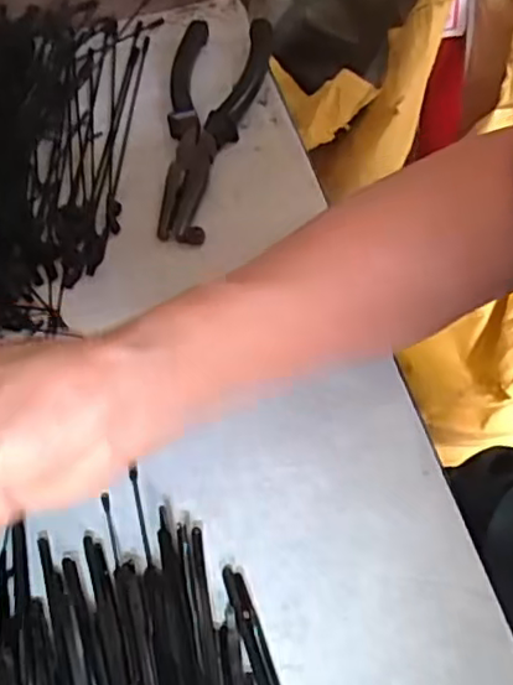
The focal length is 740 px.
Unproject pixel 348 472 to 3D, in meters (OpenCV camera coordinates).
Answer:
(0.040, 0.055, 0.322)

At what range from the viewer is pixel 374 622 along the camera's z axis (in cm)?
28.9

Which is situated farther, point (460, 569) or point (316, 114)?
point (316, 114)

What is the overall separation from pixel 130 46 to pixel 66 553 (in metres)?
0.339

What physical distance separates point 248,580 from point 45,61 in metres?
0.360

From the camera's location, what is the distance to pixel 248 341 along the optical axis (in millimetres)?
260

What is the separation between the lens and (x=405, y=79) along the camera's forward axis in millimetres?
613

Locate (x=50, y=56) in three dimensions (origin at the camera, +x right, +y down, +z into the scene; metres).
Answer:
(-0.136, -0.189, 0.477)

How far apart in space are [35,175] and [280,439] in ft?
0.749

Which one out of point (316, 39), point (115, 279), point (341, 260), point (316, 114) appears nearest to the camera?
point (341, 260)

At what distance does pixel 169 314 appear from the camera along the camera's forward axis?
247 millimetres

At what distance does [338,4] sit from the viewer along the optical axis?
2.386 ft

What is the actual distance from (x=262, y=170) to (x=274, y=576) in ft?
0.757

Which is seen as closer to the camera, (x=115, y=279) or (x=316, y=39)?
(x=115, y=279)

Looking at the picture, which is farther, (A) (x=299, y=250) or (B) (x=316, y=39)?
(B) (x=316, y=39)

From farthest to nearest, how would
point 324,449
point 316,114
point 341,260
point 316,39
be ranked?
1. point 316,39
2. point 316,114
3. point 324,449
4. point 341,260

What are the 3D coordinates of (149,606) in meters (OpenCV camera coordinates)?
(-0.041, 0.101, 0.289)

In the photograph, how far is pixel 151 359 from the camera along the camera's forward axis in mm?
238

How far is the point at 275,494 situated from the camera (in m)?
0.318

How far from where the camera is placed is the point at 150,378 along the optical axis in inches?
9.37

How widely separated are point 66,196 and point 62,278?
0.196 feet

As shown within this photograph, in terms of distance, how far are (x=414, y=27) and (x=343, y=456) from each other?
43.6cm

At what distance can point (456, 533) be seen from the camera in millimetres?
305
